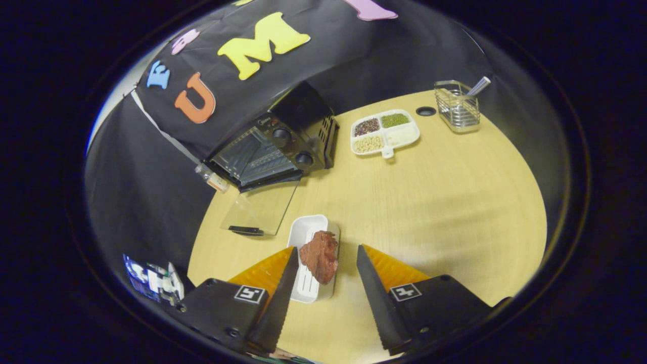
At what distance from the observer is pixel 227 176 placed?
1.453 ft

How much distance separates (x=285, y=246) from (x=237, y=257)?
185 mm

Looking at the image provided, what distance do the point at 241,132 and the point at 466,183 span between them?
428mm

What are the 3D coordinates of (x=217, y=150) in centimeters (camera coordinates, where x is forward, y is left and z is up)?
(34.5, 28.9, 10.2)

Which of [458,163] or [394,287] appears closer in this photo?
[394,287]

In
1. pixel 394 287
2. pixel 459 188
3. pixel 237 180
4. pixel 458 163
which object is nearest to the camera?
pixel 394 287

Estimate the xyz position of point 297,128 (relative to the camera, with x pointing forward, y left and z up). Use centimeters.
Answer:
(28.6, 5.7, 12.2)

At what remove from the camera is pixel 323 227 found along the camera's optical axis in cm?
26.1

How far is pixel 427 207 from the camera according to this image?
0.670 feet

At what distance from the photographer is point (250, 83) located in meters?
0.490

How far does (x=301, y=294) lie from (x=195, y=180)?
3.565ft

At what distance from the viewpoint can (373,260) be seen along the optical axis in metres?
0.109

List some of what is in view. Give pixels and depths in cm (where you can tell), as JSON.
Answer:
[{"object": "wire basket", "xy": [458, 106]}, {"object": "wooden counter", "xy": [434, 202], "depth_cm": 20.1}, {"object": "white rectangular tray", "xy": [307, 231], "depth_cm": 26.9}, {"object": "black toaster oven", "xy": [283, 144], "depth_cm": 28.6}]

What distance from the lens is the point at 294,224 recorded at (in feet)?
0.849

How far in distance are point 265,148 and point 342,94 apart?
1.219 feet

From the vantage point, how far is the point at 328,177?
35.7 centimetres

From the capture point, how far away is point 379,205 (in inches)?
9.88

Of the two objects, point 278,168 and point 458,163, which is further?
point 278,168
